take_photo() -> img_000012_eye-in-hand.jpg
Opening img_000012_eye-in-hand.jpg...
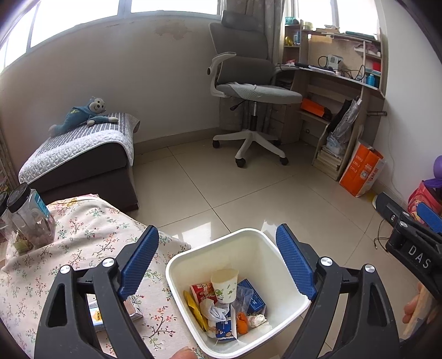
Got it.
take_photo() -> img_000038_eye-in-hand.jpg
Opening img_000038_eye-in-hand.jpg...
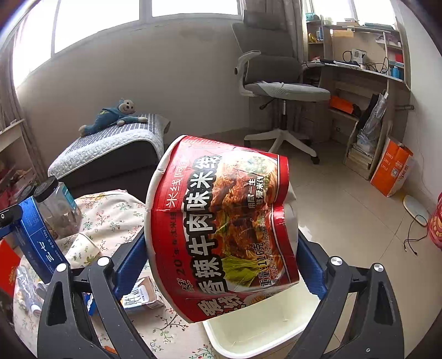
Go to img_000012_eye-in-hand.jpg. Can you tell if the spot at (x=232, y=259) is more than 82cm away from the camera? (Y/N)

N

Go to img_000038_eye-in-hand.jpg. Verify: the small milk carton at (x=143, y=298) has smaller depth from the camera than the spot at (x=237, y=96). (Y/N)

Y

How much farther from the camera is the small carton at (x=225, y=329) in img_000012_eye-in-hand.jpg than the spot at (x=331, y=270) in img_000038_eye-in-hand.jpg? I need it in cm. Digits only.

24.4

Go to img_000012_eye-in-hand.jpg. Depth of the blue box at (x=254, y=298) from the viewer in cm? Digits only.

39.3

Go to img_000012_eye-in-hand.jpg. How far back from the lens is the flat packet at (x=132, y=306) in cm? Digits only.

18.4

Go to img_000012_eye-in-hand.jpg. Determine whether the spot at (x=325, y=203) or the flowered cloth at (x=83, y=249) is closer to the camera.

flowered cloth at (x=83, y=249)

